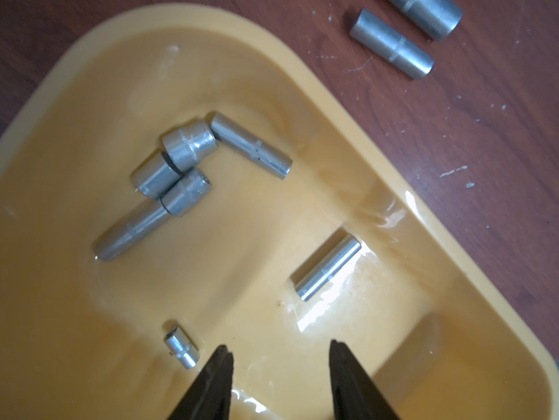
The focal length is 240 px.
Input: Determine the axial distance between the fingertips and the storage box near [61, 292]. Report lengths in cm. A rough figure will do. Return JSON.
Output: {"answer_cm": 3}
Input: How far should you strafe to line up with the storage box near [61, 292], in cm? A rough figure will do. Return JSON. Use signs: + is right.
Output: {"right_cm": -11}
